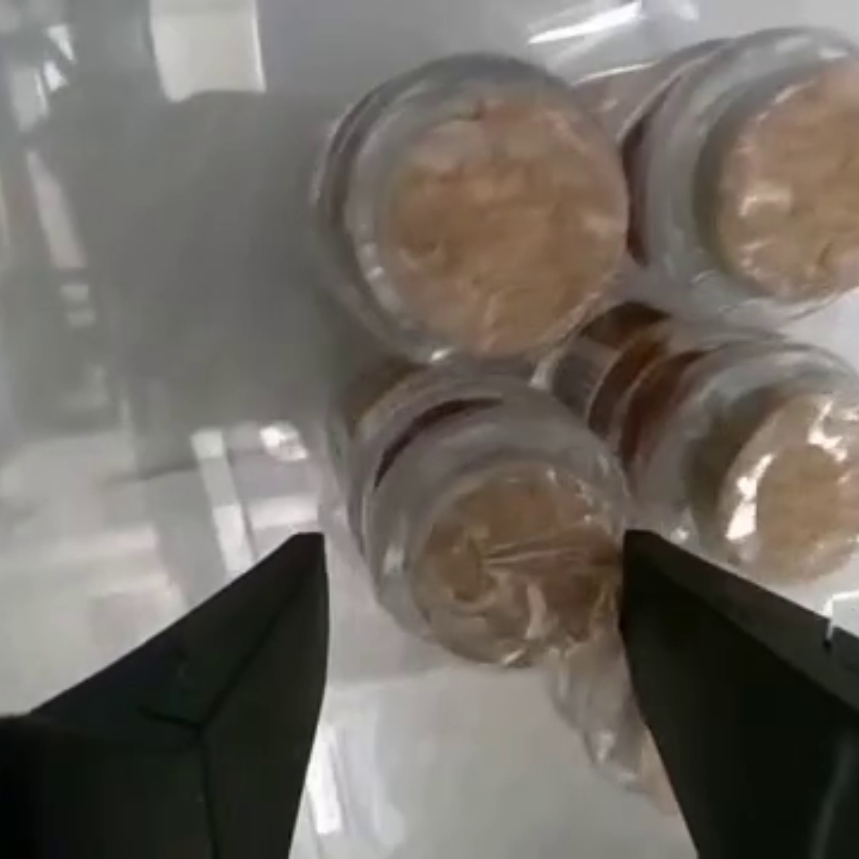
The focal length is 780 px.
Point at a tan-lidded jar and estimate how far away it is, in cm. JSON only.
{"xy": [471, 187], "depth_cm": 8.9}
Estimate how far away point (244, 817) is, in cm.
6.8
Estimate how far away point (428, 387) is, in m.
0.120
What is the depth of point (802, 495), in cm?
10.7
